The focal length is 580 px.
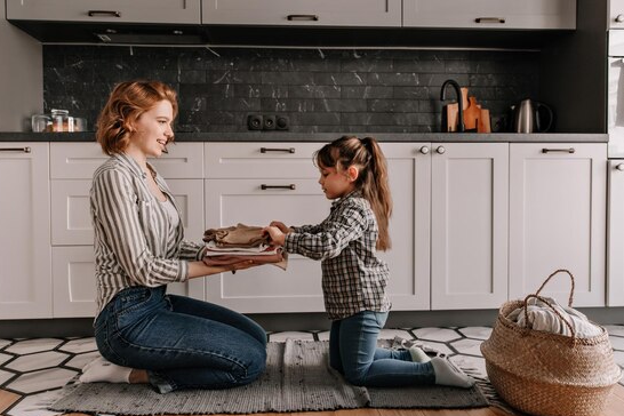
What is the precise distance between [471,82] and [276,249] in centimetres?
196

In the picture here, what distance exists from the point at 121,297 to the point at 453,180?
1557 millimetres

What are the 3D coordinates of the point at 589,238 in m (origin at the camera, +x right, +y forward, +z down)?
(1.29, 2.69, 0.14)

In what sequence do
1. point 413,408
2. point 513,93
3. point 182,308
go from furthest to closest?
1. point 513,93
2. point 182,308
3. point 413,408

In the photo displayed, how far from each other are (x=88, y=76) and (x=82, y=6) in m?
0.52

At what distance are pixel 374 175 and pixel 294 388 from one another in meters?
0.74

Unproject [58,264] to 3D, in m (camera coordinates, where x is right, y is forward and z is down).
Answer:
(-1.10, 2.53, 0.25)

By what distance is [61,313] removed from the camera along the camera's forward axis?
8.33ft

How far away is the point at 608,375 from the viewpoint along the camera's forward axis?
163 cm

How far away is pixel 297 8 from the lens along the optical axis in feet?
9.13

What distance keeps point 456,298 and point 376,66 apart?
1384 mm

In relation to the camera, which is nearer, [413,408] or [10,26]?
[413,408]

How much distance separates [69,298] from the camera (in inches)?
100.0

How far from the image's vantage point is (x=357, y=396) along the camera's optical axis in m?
1.81

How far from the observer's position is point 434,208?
2640 millimetres

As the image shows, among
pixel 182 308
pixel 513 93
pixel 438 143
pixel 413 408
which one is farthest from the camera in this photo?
pixel 513 93

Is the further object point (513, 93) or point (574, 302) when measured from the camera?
point (513, 93)

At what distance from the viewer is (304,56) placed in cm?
323

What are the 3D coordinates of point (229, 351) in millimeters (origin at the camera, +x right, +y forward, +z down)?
(-260, 1826, 450)

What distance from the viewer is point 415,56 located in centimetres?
327

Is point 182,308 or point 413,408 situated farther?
point 182,308

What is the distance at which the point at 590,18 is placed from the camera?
2794 mm

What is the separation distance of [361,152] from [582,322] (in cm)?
84
